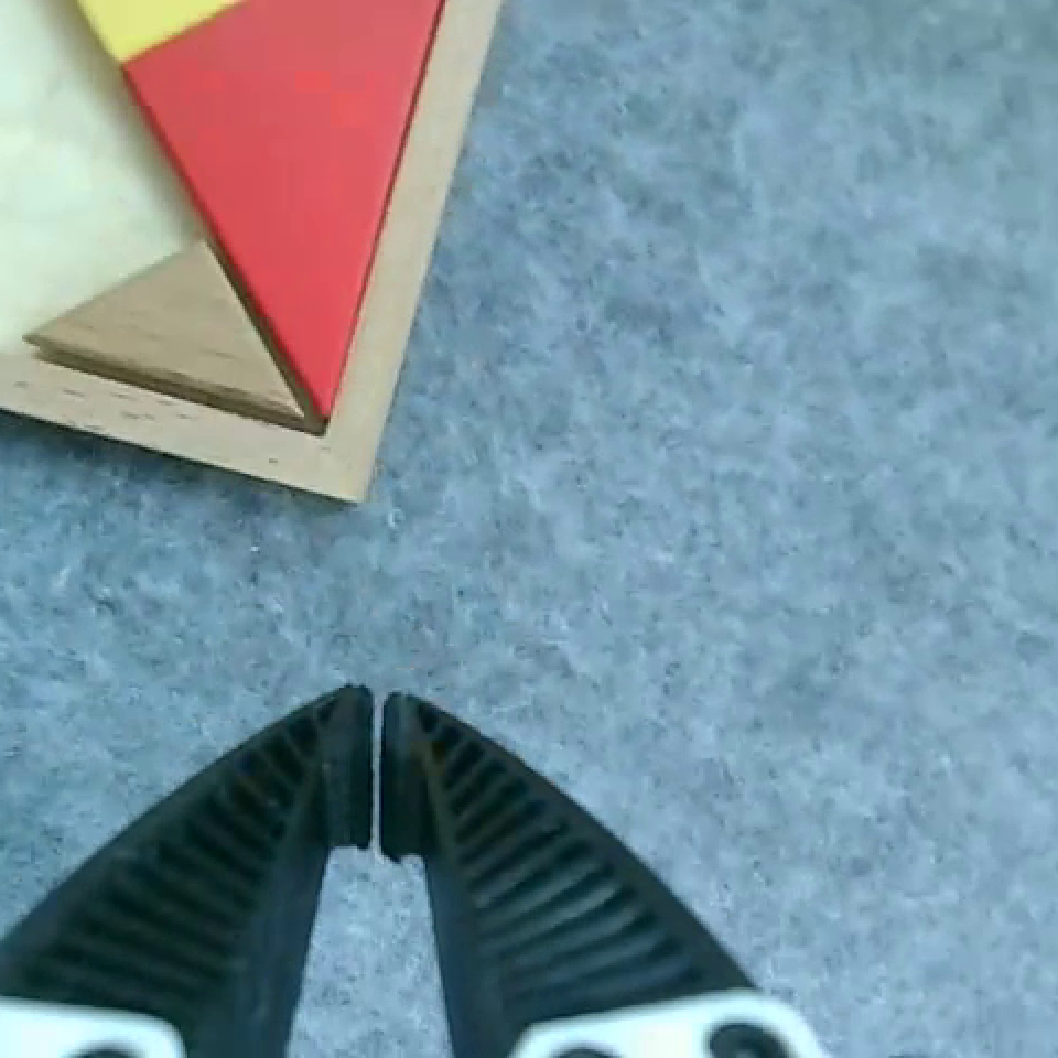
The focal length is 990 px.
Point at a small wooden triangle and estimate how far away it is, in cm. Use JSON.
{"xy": [177, 331], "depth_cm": 16.6}
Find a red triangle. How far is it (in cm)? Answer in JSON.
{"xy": [281, 104], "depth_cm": 16.7}
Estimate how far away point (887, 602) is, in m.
0.188
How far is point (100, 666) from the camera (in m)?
0.174
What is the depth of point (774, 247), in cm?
18.6
